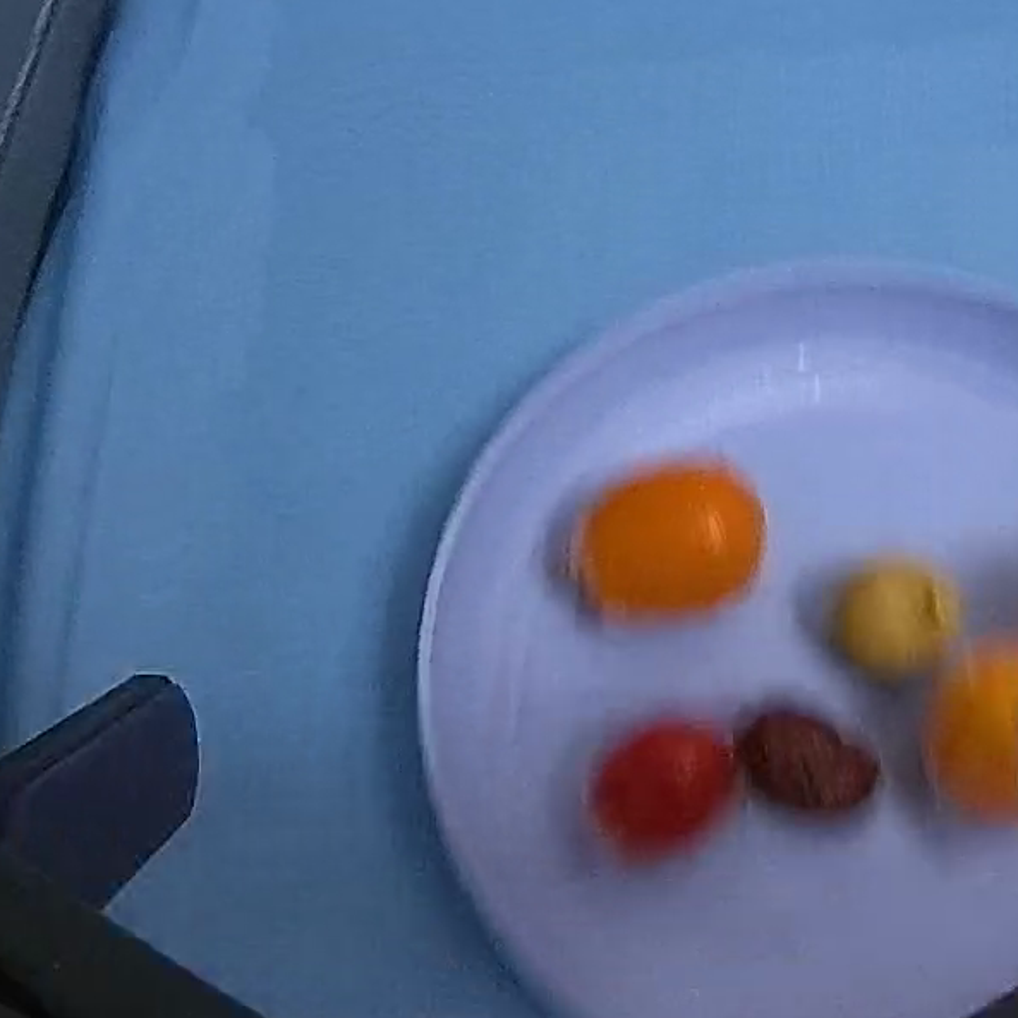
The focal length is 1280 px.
> Which way should the pale blue plate @ (830, 333) slide to get closer to the centre of the photo, left or right? Format: JSON
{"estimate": "left"}
> Once the photo is flipped left to right, which side of the frame holds the dark date, left or right? Format: JSON
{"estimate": "left"}
> Of two statements, 'the dark date is left of the centre' and 'the dark date is right of the centre', which is true, the second or the first? Format: JSON
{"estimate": "the second"}
